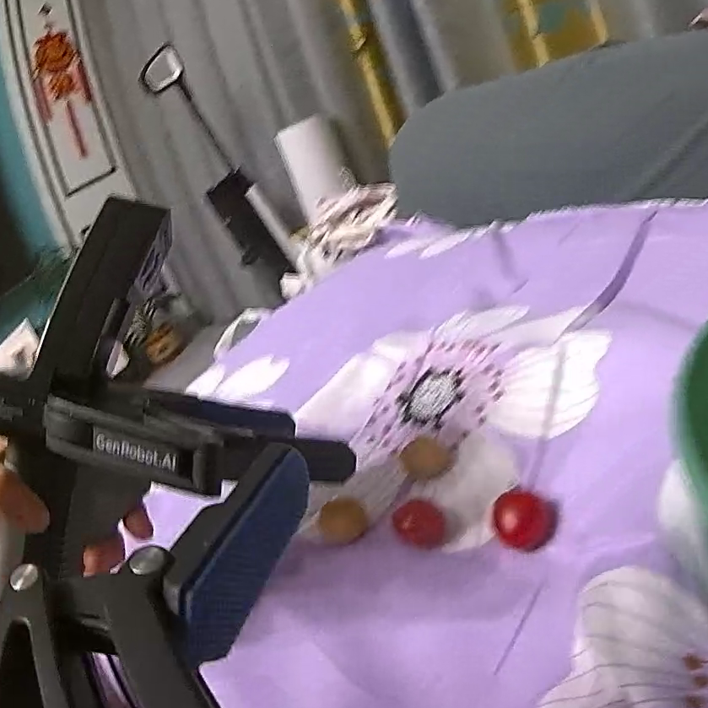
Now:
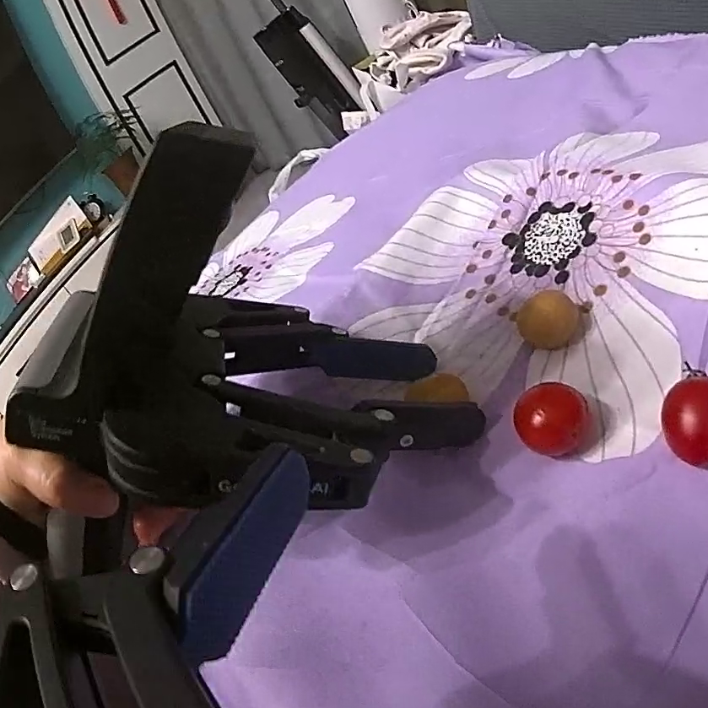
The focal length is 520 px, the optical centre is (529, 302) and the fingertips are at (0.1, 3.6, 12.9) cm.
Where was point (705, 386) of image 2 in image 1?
[523, 496]
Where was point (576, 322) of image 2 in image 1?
[445, 459]
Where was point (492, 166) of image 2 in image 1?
[396, 338]
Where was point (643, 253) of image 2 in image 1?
[495, 406]
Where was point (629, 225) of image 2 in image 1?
[486, 385]
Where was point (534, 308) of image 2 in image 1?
[416, 449]
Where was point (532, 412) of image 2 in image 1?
[402, 517]
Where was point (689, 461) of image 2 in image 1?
[512, 548]
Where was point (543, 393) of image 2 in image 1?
[410, 505]
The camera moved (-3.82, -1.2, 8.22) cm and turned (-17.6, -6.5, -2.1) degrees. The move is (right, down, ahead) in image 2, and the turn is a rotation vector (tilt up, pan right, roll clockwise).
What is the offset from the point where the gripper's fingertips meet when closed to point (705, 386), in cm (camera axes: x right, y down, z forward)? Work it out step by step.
In image 1: (523, 496)
Lens distortion: too large to triangulate
Depth by eye: about 16.7 cm
Right of the camera: about 6.0 cm
Down from the camera: about 2.8 cm
Offset = (right, down, depth) - fingertips = (6.0, 2.8, 16.7) - (0.1, 3.6, 12.9) = (5.9, -0.8, 3.8) cm
If I closed now, would that point be between the fingertips? no
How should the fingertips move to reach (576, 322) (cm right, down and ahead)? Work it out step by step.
In image 1: (445, 459)
Lens distortion: too large to triangulate
Depth by eye: about 22.9 cm
Right of the camera = (x - centre x) * depth / focal length = (576 - 529) * 22.9 / 520 = 2.1 cm
Down from the camera = (y - centre y) * depth / focal length = (322 - 302) * 22.9 / 520 = 0.9 cm
Offset = (right, down, depth) - fingertips = (2.1, 0.9, 22.9) - (0.1, 3.6, 12.9) = (2.0, -2.7, 10.0) cm
If I closed now, would that point be between the fingertips? no
